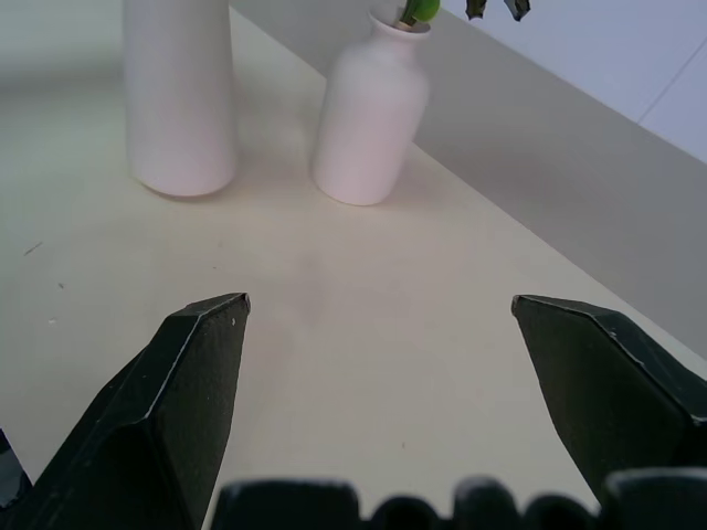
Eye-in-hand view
depth of the spot at (204, 231)
=> 32.0 cm.
What's the as-the-crow-flies distance from the spot at (39, 440) to the spot at (132, 45)?
=> 21.8 cm.
If you stretched a string from the spot at (204, 231) straight to the spot at (571, 357), how long would it be?
=> 28.4 cm.
Which of the spot at (168, 264) and the spot at (132, 45) is the camera farther from?
=> The spot at (168, 264).
How far does the spot at (571, 357) lie from the point of view of this shot?
=> 8.0 cm.
